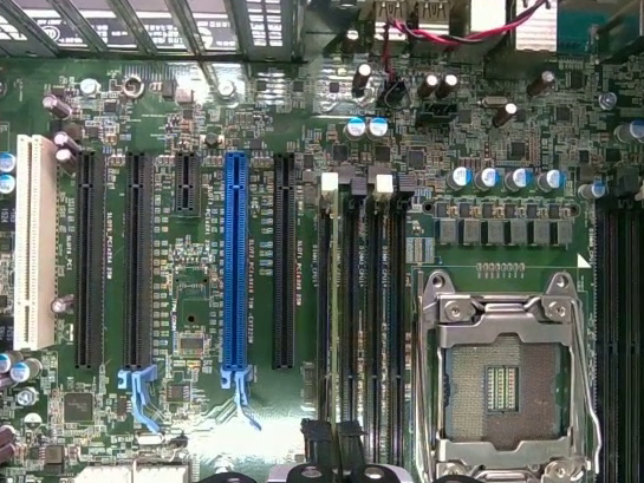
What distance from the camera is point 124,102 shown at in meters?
0.202

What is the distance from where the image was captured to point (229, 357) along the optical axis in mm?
191

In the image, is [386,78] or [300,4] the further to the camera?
[386,78]

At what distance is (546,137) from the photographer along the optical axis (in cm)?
21.4

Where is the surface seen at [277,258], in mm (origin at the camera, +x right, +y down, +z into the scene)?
(-19, 7, 201)

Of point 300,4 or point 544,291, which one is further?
point 544,291

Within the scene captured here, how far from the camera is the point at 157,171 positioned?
0.201 meters

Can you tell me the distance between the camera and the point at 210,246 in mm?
201

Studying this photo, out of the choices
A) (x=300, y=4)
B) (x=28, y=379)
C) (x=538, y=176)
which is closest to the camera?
(x=300, y=4)

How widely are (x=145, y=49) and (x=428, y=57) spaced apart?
0.122 metres

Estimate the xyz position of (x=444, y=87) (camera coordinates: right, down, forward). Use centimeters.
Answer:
(5.2, -6.6, 20.2)

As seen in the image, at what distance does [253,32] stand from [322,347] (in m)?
0.132

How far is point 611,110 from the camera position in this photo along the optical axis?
0.218 meters

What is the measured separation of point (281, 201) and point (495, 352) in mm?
114

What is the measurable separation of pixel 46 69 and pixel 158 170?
0.066 m

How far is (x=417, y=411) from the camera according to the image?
20.1 centimetres

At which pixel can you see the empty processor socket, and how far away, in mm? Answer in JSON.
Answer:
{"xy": [506, 379], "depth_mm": 203}

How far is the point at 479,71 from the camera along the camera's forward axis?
0.213 meters
